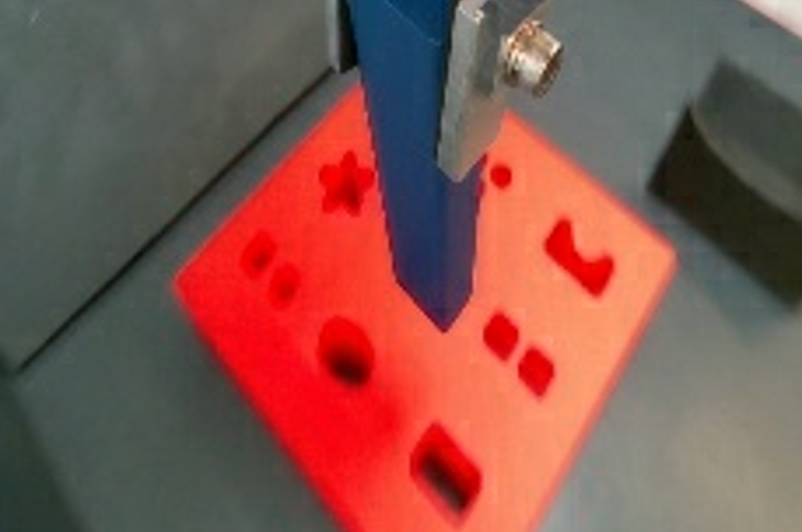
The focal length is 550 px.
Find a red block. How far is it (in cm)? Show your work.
Pixel: (443, 456)
Edges: (305, 474), (590, 181)
Span in pixels = sqrt((590 - 305)^2 + (474 - 181)^2) = 409 px
True span: about 23.2 cm
Depth = focal length * true span / span in pixels = 550 * 23.2 / 409 = 31.2 cm
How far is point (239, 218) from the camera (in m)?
0.363
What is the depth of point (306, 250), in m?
0.353
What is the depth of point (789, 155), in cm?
42.3
